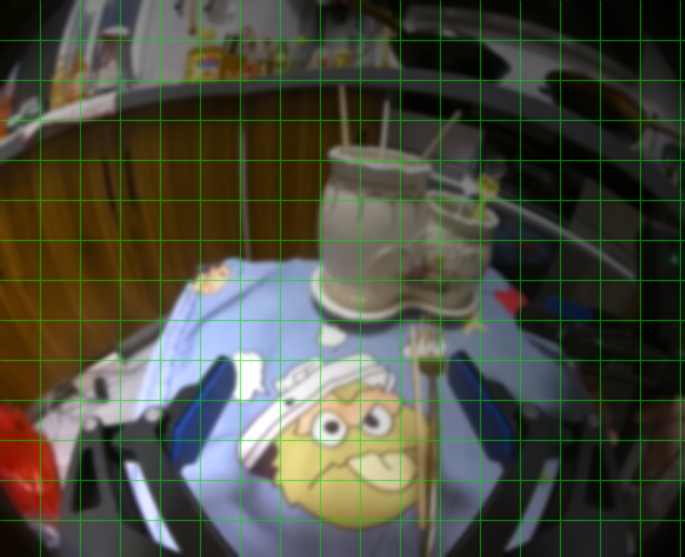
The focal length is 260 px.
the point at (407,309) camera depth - 28 centimetres.
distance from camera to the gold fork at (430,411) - 18 centimetres.
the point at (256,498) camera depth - 12 centimetres.
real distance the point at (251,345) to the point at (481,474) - 21 centimetres.
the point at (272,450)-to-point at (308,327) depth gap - 10 centimetres.
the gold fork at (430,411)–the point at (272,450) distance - 12 centimetres.
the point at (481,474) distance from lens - 14 centimetres.
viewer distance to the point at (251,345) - 21 centimetres.
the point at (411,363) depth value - 22 centimetres.
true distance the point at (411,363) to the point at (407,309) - 7 centimetres.
